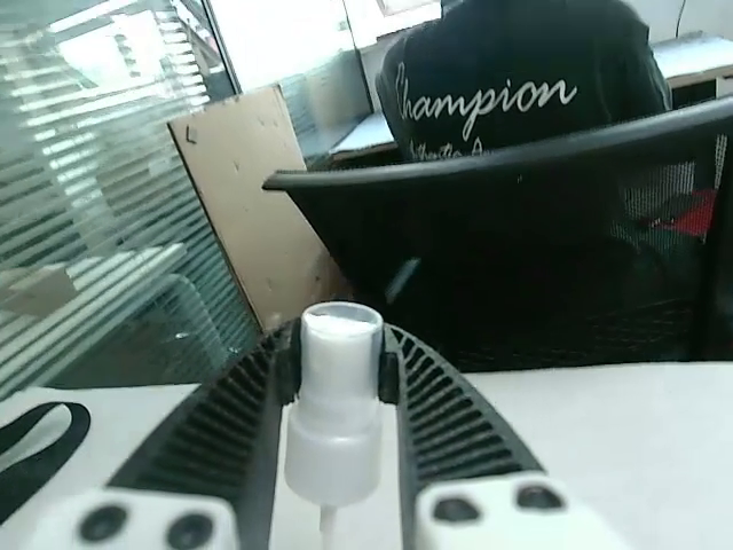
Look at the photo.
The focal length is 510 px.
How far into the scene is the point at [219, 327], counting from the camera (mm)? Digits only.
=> 1139
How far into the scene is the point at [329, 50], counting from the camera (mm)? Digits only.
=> 1648
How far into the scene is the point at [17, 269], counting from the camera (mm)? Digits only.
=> 772
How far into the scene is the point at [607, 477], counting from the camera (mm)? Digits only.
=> 374
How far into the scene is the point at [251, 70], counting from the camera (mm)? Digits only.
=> 1287
